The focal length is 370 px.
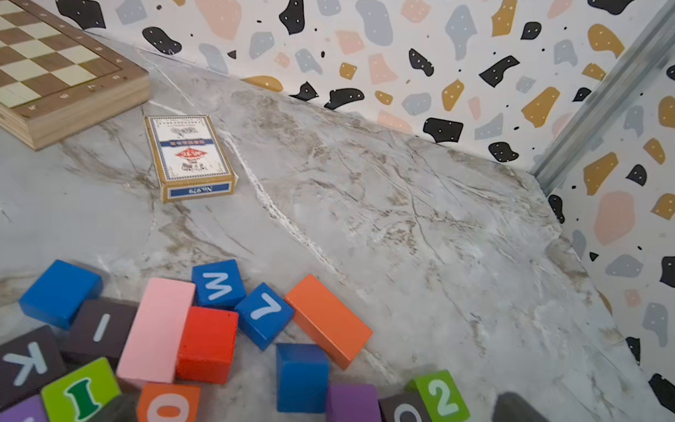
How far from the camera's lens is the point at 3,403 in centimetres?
16.4

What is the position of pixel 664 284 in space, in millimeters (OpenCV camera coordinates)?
(332, 70, 398)

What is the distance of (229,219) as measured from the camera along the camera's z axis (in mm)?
300

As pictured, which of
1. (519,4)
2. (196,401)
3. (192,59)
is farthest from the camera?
(192,59)

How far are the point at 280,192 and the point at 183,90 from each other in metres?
0.171

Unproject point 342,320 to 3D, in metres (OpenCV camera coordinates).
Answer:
(0.003, 0.070, 0.255)

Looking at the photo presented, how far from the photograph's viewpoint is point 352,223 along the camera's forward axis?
34.7cm

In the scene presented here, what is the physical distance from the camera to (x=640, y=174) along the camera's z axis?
0.446 meters

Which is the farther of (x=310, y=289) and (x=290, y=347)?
(x=310, y=289)

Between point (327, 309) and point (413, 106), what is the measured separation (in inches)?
13.60

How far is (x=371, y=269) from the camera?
31.6 centimetres

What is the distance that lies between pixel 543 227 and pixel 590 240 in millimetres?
88

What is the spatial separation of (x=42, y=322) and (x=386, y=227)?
0.270m

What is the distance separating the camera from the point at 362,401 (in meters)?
0.222

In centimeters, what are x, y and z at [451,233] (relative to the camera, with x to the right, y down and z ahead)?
(11.4, 2.1, 38.3)

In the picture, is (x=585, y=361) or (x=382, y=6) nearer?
(x=585, y=361)

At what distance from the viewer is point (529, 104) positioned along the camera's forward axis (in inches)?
20.15

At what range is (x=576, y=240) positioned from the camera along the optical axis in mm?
505

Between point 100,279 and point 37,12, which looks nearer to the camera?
point 100,279

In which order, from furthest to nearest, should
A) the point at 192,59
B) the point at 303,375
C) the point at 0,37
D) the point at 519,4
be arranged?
1. the point at 192,59
2. the point at 519,4
3. the point at 0,37
4. the point at 303,375

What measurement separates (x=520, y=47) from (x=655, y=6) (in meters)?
0.140

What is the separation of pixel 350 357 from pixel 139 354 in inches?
4.90

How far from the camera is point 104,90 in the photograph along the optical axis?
1.025 feet
